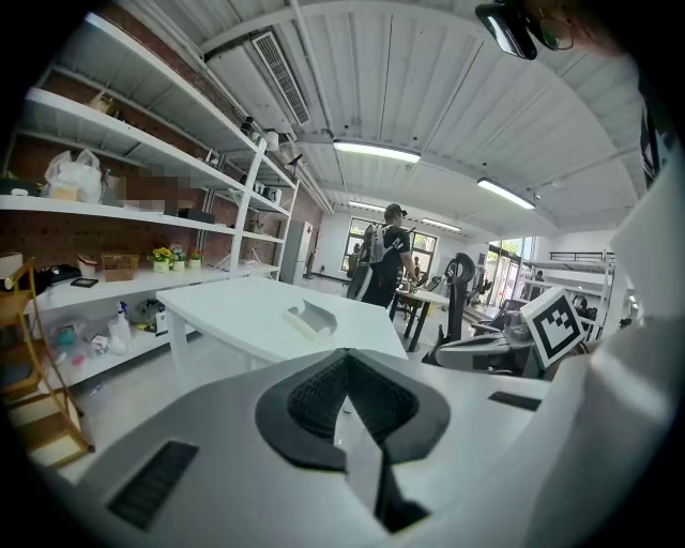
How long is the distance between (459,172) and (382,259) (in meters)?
2.10

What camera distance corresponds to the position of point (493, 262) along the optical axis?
5.09m

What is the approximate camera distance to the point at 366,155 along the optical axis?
2619mm

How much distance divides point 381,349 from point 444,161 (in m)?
2.95

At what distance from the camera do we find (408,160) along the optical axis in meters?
1.92

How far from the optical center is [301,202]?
4048mm

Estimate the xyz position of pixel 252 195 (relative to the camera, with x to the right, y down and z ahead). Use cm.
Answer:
(-95.6, -78.1, 143.5)

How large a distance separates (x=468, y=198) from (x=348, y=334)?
13.589 feet

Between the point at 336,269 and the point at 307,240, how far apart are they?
2.20 metres

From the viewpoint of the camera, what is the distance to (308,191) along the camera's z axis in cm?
402.7

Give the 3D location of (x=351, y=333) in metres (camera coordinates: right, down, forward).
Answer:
(0.021, 0.202, 0.500)

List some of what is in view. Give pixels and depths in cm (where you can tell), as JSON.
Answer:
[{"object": "white table", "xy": [236, 316], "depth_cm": 41.8}, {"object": "glasses case", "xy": [310, 318]}]

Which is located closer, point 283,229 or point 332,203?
point 283,229

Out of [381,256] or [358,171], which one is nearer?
[381,256]

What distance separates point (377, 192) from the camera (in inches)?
156.66

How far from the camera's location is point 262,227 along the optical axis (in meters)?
2.28

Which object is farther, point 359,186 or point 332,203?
point 332,203

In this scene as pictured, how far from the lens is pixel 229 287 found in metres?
0.63
